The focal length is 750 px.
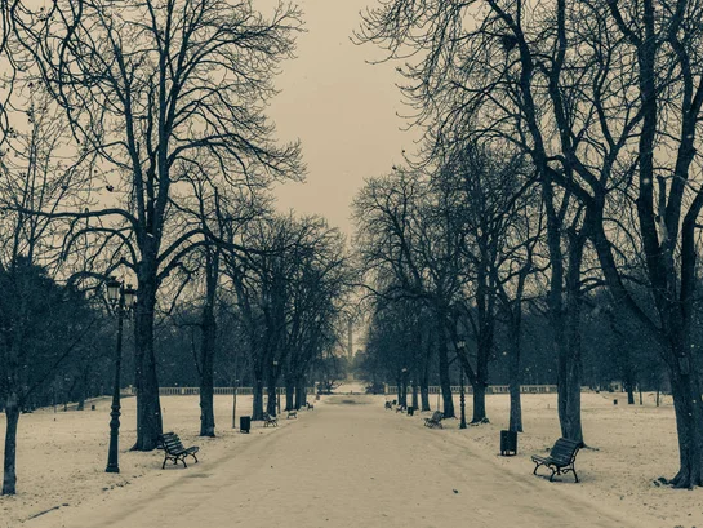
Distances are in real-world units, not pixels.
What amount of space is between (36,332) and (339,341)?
163 ft

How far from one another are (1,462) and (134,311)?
5.84 m

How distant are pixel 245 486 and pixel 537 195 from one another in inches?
564

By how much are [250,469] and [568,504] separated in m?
9.06

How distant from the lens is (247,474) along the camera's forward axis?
61.5 ft

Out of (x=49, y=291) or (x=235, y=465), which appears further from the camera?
(x=235, y=465)

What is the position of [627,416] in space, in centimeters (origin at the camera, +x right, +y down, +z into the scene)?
(1861, 1026, 5058)

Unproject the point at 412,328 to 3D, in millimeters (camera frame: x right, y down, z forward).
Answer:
(4344, 4621, 53801)

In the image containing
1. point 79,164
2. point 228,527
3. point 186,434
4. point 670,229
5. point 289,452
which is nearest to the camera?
point 228,527

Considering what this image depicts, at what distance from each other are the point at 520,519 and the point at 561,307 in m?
15.2

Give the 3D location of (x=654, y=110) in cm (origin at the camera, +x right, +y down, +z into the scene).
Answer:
(642, -325, 1589)

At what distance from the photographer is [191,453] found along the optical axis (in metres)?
21.2

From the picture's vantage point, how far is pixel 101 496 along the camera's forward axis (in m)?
15.1

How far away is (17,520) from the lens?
12374 mm

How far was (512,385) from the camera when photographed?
106 feet

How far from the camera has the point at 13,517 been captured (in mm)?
12648

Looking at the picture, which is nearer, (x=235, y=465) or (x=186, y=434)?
(x=235, y=465)

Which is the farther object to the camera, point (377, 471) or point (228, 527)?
point (377, 471)

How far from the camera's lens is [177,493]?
50.4 feet

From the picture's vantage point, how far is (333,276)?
54.2 meters

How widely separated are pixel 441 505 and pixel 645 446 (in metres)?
15.6

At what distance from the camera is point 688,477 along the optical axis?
15365 millimetres

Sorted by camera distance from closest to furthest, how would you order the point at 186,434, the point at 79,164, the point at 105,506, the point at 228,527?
the point at 228,527 < the point at 105,506 < the point at 79,164 < the point at 186,434
